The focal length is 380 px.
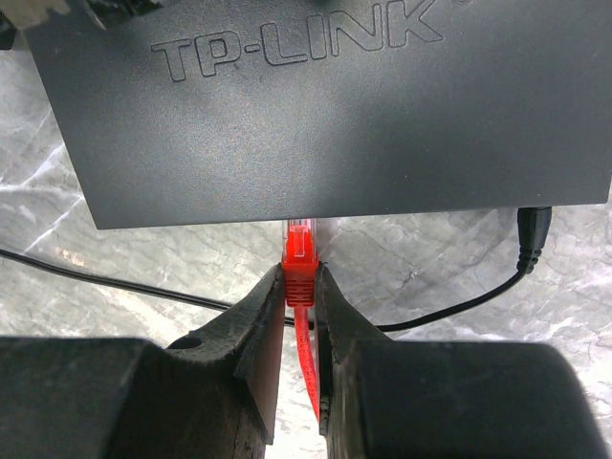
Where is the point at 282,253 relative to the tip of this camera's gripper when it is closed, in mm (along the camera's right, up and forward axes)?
(-7, 8, 2)

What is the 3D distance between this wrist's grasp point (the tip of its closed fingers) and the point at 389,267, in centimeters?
3.5

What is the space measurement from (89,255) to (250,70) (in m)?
0.125

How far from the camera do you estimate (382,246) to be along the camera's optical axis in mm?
141

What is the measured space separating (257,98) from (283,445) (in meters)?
0.176

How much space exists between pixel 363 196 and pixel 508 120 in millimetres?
42

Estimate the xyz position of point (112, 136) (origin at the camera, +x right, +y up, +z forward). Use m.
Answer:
(-0.063, 0.028, 0.116)

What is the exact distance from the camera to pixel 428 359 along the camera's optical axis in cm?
3.3

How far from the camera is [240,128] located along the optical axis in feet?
0.355

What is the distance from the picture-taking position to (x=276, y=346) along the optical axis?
10.9cm

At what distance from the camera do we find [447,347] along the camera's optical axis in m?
0.033

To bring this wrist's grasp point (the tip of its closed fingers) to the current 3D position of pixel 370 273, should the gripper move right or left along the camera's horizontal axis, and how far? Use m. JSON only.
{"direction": "right", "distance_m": 0.028}

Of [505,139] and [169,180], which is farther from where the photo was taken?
[169,180]

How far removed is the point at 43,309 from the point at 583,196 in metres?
0.237

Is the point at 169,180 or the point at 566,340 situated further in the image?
the point at 566,340

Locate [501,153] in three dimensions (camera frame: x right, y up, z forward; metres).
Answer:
(0.049, 0.019, 0.097)

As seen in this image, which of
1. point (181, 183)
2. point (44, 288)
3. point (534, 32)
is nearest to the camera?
point (534, 32)

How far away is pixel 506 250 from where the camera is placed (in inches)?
5.19

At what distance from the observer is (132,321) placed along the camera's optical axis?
7.24 inches

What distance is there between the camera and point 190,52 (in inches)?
4.00

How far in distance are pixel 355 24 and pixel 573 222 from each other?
0.313ft

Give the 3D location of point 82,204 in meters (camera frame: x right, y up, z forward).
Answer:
(-0.100, 0.010, 0.162)

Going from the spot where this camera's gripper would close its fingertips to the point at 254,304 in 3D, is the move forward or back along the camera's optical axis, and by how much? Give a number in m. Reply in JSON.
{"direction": "back", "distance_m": 0.049}

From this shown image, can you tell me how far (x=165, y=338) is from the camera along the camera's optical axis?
0.183 m

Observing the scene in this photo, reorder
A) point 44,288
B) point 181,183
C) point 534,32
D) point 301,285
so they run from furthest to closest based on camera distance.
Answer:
point 44,288, point 301,285, point 181,183, point 534,32

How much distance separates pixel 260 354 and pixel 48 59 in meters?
0.107

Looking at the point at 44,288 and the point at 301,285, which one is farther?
the point at 44,288
